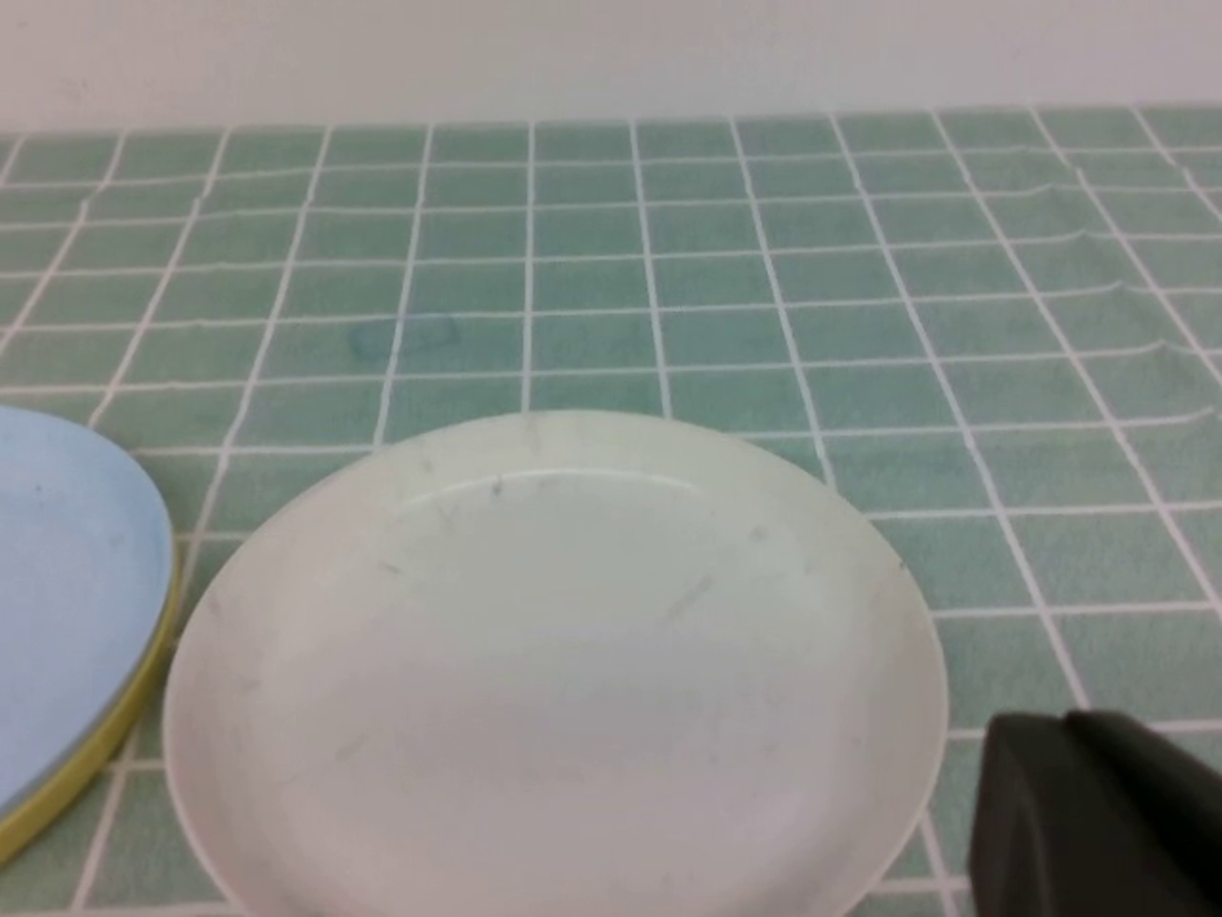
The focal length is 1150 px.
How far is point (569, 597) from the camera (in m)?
0.337
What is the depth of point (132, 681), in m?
0.294
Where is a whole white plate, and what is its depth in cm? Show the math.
Position in the image: (566, 663)
Edges: (174, 664), (942, 664)
Span in the image = 942 − 174 = 768 px
Actual span ≈ 19.7 cm
Depth = focal length × actual span ÷ span in the image = 1150 × 19.7 ÷ 768 = 29.5 cm
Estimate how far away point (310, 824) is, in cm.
27.9
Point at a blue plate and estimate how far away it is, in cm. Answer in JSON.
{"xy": [86, 535], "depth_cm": 35.4}
